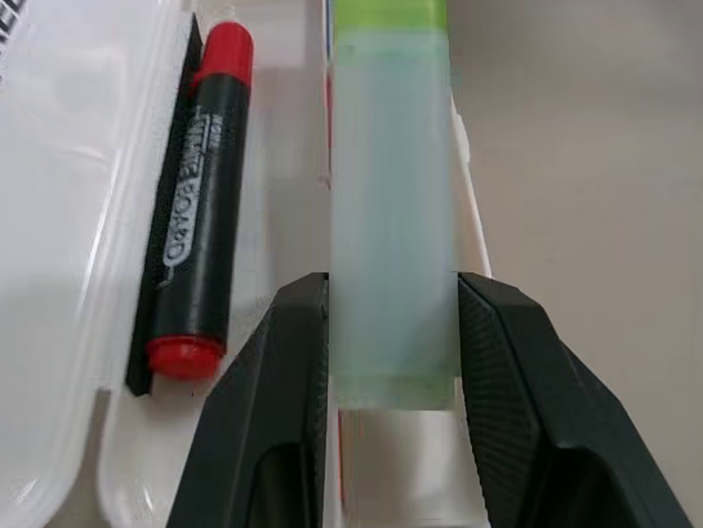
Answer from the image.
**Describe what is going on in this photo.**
A black gripper has its two jaws on either side of a translucent, pale green object with a bright green top. Below it are white containers, and a black marker with red ends lies to the left. A plain greyish surface fills the right side.

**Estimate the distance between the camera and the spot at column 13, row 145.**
~116 mm

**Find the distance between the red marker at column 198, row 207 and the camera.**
~129 mm

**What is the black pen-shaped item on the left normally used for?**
Writing or drawing.

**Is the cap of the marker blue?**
No, it's red.

